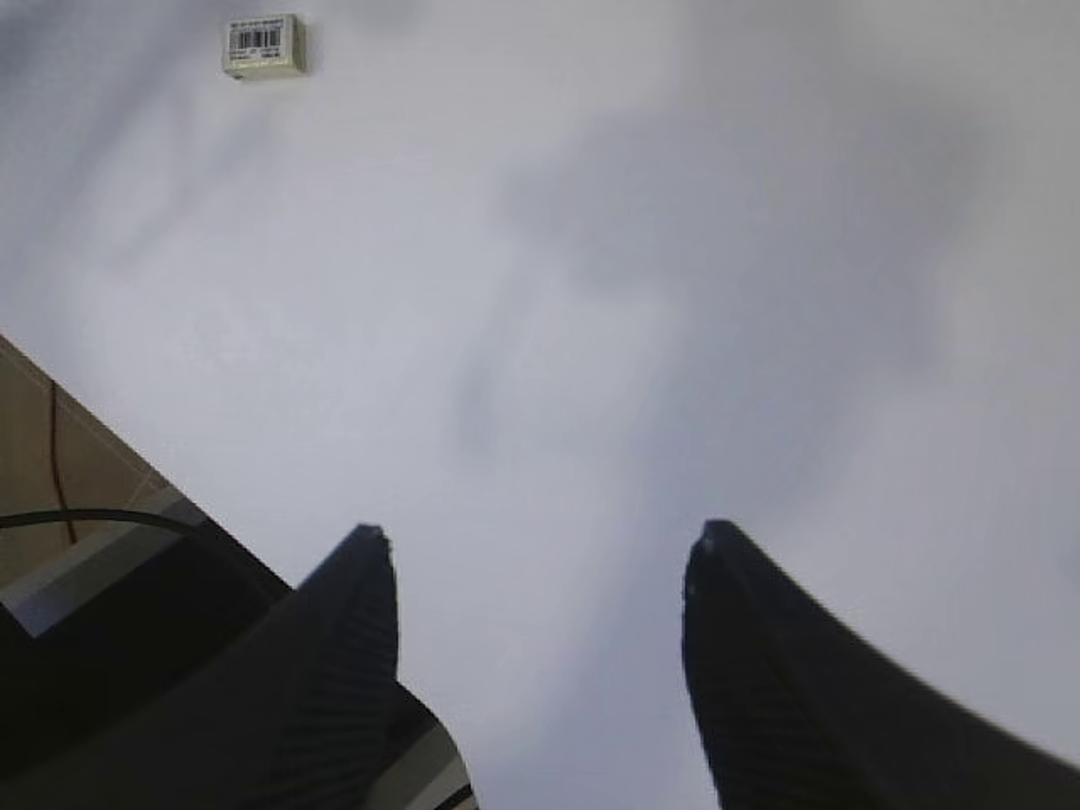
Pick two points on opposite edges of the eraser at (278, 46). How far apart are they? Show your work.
Actual size ≈ 3.3 cm
Edge pixels: (226, 49), (307, 45)
Apparent size = √((307 − 226)² + (49 − 45)²) = 81 px
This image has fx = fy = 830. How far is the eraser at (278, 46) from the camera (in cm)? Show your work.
Depth = focal length × actual size / apparent size = 830 × 3.3 / 81 = 33.8 cm
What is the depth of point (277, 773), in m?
0.070
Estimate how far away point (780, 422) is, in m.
0.314
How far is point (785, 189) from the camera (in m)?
0.317
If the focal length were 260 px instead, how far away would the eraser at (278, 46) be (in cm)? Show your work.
Depth = focal length × actual size / apparent size = 260 × 3.3 / 81 = 10.6 cm
